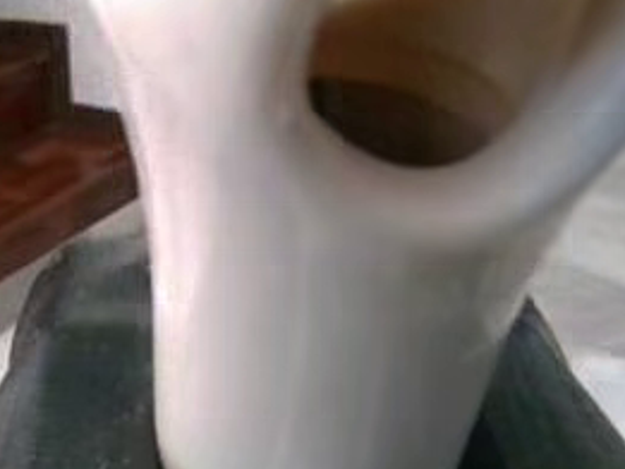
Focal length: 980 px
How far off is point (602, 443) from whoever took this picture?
6.8 centimeters

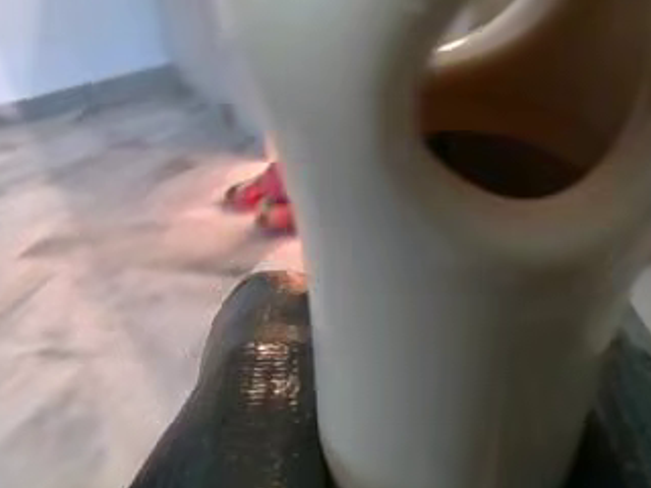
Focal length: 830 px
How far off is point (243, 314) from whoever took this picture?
7.6 centimeters

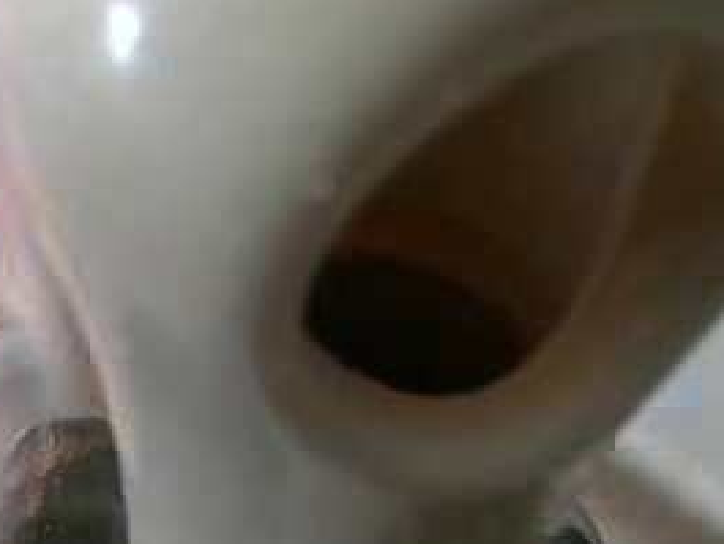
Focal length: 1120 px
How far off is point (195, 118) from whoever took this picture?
5.9 centimeters

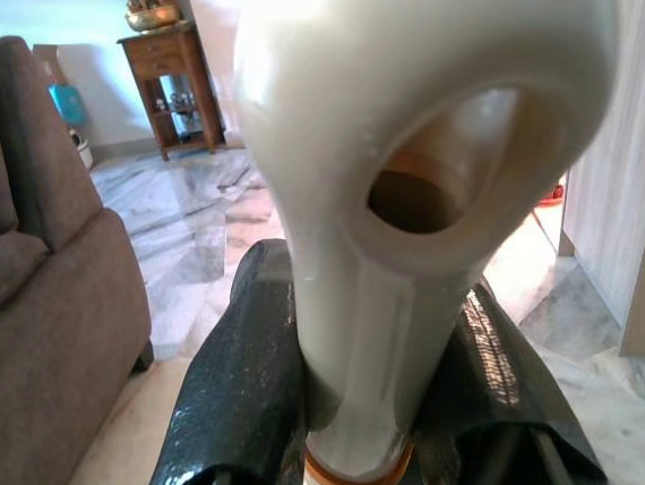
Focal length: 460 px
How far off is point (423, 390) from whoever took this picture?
6.9 centimeters

